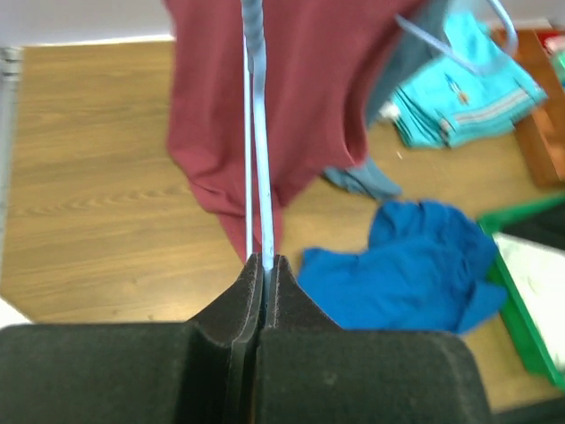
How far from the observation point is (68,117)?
57.2cm

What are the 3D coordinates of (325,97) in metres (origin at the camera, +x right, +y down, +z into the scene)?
(0.040, -0.105, 0.322)

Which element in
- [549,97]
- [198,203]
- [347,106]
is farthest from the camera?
[549,97]

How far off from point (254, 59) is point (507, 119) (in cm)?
67.6

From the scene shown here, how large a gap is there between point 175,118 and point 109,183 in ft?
0.483

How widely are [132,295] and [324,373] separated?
0.503 metres

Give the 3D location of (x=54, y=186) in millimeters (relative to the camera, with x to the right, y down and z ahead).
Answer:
(-342, -38, 525)

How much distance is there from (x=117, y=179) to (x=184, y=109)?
160 mm

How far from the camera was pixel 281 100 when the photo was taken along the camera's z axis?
35.4 cm

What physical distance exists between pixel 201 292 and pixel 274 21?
0.348 m

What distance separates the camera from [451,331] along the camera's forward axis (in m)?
0.491

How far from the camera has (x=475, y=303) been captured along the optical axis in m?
0.476

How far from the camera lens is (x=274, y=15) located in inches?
12.62

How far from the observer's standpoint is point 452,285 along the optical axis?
1.650 feet

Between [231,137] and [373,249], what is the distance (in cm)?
25.3

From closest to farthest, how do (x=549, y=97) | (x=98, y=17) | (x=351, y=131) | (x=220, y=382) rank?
1. (x=220, y=382)
2. (x=351, y=131)
3. (x=98, y=17)
4. (x=549, y=97)

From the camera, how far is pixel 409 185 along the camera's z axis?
1.942 ft

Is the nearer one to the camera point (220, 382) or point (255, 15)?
point (220, 382)

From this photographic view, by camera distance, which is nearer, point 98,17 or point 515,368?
point 515,368

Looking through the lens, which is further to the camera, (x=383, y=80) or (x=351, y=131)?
(x=383, y=80)

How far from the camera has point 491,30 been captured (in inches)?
28.80

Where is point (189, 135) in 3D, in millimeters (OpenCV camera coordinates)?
(-136, -111, 513)

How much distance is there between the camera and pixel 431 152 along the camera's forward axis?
623 mm
